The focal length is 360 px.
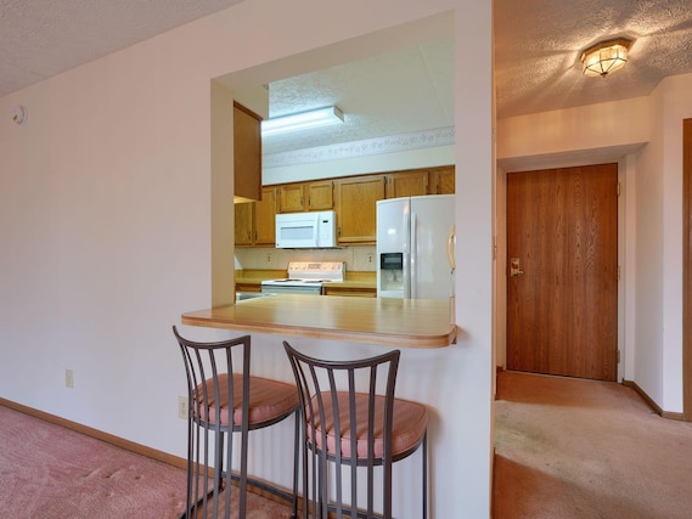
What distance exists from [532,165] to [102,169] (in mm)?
3532

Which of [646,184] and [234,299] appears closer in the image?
[234,299]

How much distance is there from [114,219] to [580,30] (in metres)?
2.85

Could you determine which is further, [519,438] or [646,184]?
[646,184]

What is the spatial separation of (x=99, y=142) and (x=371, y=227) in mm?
2584

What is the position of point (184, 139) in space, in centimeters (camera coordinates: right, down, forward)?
(-87, -64, 191)

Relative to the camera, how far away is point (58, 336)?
7.84 ft

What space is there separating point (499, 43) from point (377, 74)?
0.77 metres

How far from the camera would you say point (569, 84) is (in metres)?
2.69

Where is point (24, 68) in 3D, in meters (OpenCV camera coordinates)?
(-2.06, -1.22, 2.25)

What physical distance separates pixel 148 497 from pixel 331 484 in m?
0.90

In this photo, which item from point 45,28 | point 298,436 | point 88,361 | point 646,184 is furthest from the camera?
point 646,184

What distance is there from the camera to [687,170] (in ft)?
8.42

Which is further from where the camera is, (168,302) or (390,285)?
(390,285)

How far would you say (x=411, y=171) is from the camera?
3.86 metres

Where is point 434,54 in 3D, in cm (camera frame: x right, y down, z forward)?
(54, -126, 227)

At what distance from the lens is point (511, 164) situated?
3.49 m

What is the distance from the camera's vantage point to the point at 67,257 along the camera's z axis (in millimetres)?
2339

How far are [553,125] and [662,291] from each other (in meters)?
1.51

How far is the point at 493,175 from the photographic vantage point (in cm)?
142

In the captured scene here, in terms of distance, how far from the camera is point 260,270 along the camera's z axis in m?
4.98

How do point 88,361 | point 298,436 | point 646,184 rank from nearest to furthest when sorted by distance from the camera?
point 298,436 → point 88,361 → point 646,184

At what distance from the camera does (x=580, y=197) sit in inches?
136
